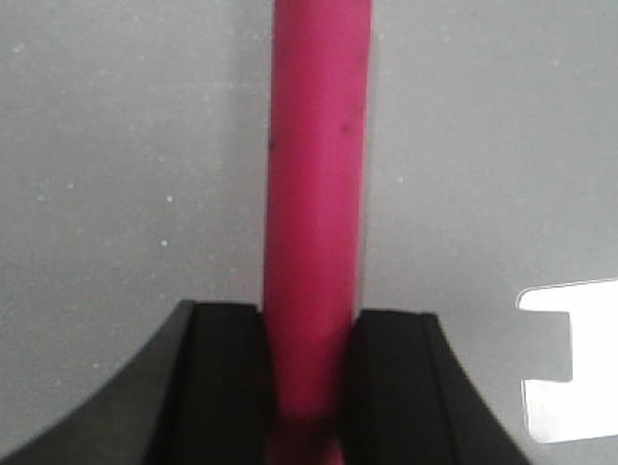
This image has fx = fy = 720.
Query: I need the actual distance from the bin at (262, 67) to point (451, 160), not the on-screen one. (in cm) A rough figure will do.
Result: The camera can't see the bin from here.
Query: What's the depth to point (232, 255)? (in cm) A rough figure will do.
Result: 13 cm
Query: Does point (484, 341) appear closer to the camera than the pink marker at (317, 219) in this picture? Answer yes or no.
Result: No
